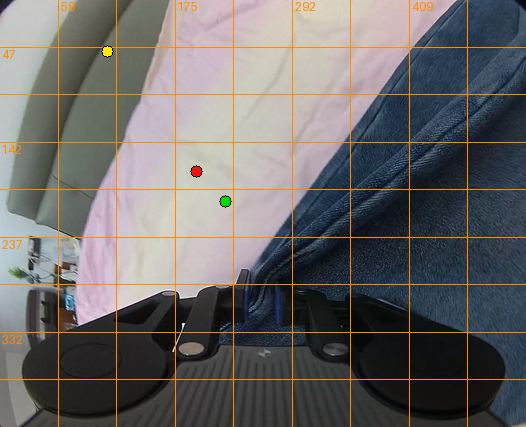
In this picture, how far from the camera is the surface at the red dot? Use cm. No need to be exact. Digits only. 27
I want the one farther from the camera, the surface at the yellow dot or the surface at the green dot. surface at the yellow dot
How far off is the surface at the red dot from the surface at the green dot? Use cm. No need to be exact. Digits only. 7
